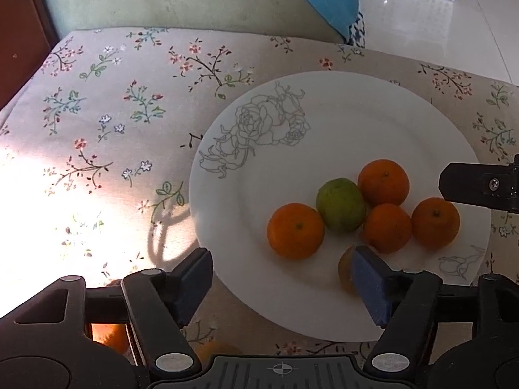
The green citrus is the target; the vertical direction the white plate at (332,121) needs to travel in the image is down.
With the camera unmoved, the horizontal direction the green citrus must move in to be centred is left.
